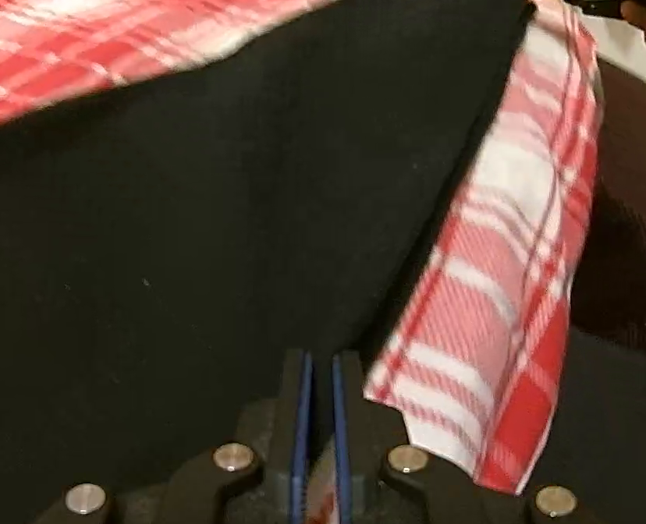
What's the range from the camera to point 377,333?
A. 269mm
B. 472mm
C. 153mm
C

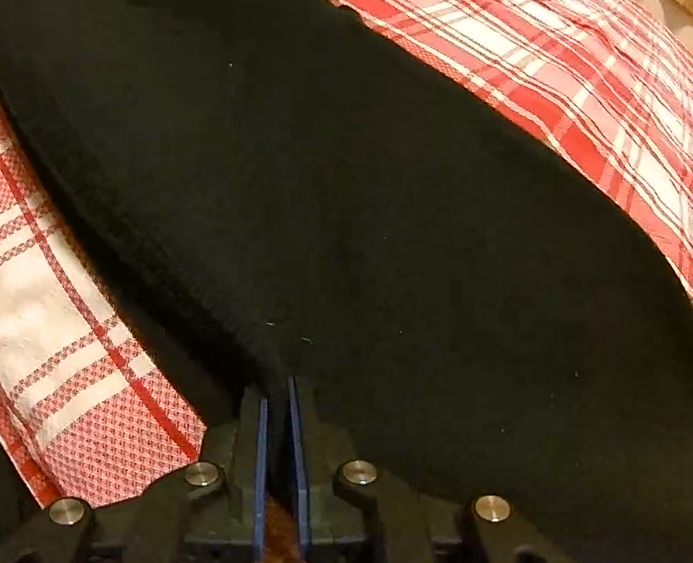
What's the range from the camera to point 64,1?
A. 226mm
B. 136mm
B

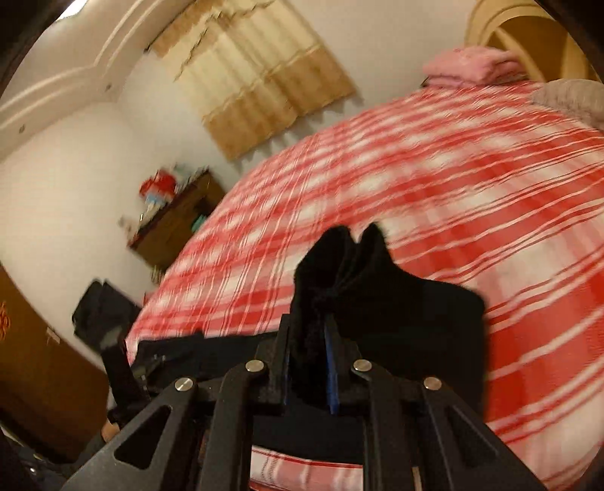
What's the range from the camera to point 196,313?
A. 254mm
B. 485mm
B

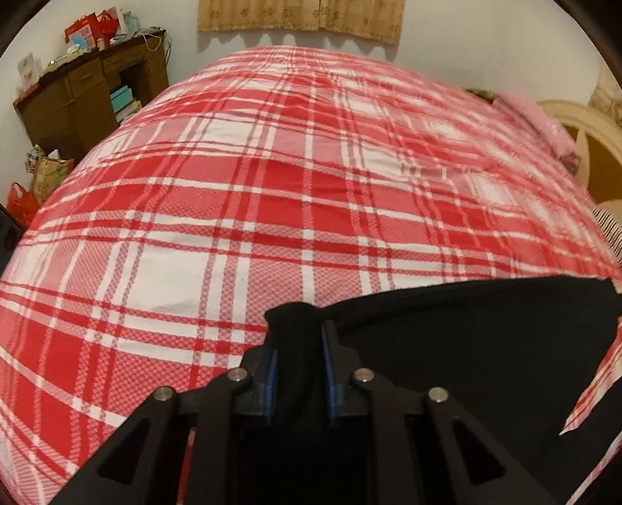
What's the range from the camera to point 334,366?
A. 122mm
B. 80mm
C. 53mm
B

